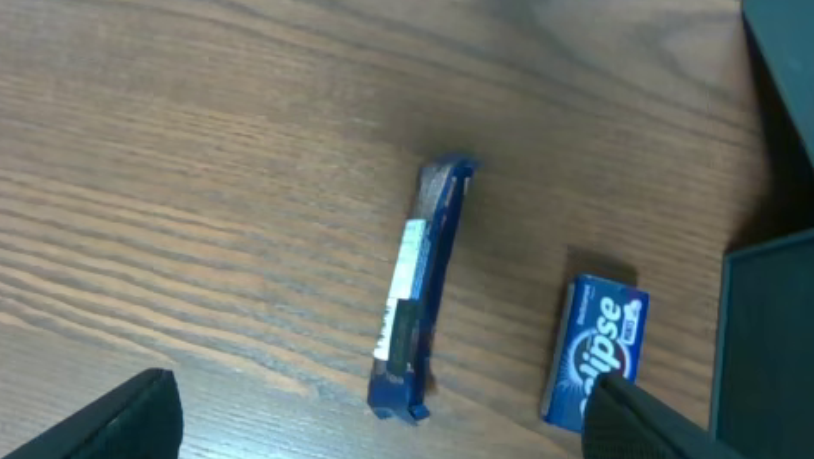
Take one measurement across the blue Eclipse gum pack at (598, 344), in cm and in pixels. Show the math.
Actual size ≈ 7.6 cm
Opposite edges: (579, 431), (613, 282)
Size in the image = √((613 − 579)² + (431 − 282)²) = 153 px
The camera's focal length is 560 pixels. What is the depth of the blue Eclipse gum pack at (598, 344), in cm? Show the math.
Depth = focal length × actual size / size in the image = 560 × 7.6 / 153 = 27.8 cm
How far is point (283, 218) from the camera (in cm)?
31.5
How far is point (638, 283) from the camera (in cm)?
31.0
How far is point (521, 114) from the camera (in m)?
0.33
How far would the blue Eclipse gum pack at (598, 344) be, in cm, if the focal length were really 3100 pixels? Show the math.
Depth = focal length × actual size / size in the image = 3100 × 7.6 / 153 = 154.0 cm
